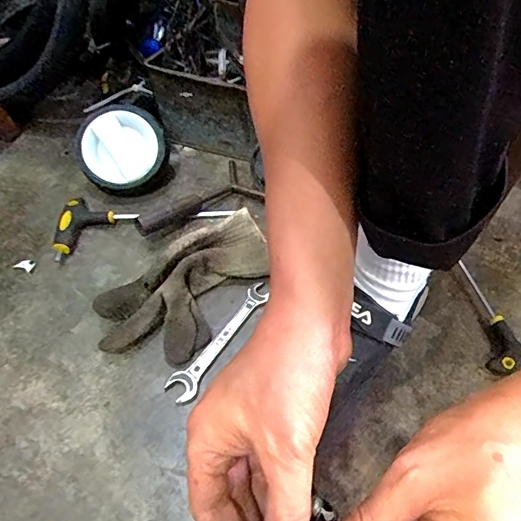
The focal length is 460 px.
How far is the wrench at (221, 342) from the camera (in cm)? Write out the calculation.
Edges: (265, 281), (166, 391)
Physical size across the view ≈ 15.0 cm
Size in the image = √((265 − 166)² + (391 − 281)²) = 148 px
Depth = focal length × physical size / size in the image = 460 × 15.0 / 148 = 46.6 cm
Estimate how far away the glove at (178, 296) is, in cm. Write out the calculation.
Edges: (100, 349), (262, 232)
Physical size across the view ≈ 21.3 cm
Size in the image = √((262 − 100)² + (349 − 232)²) = 200 px
Depth = focal length × physical size / size in the image = 460 × 21.3 / 200 = 49.0 cm
